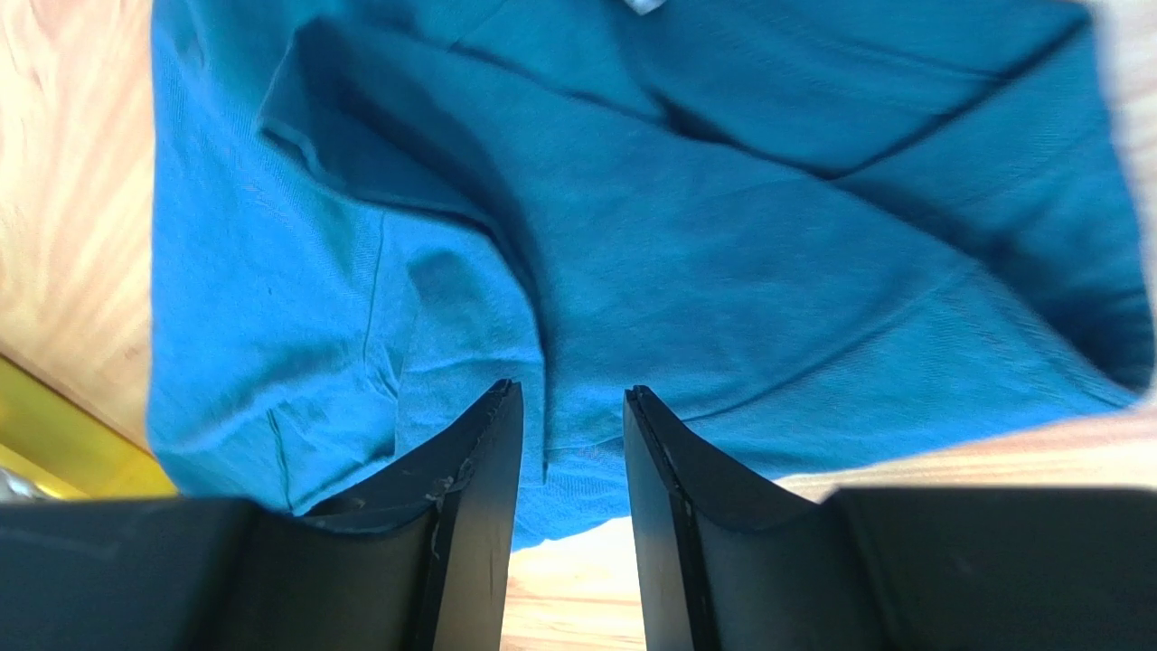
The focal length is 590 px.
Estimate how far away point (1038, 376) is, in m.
0.143
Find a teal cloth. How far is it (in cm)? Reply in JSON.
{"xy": [765, 206], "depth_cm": 14.8}
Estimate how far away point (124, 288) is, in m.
0.311
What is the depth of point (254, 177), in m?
0.199
